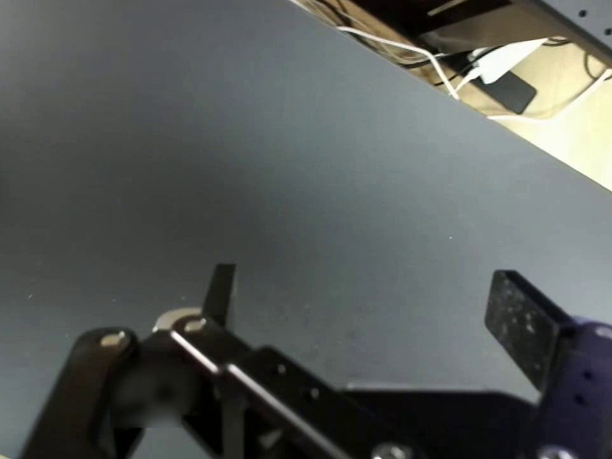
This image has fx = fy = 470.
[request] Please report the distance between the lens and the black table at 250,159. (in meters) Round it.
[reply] About 0.51 m.
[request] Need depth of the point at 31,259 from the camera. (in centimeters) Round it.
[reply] The point at 31,259 sits about 54 cm away.
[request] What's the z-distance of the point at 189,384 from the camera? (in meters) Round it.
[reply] Looks like 0.11 m.
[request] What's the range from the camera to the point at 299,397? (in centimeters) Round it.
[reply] Somewhere near 8 cm.
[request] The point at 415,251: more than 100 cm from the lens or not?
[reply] no
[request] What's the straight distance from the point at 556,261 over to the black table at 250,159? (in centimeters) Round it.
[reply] My estimate is 36 cm.
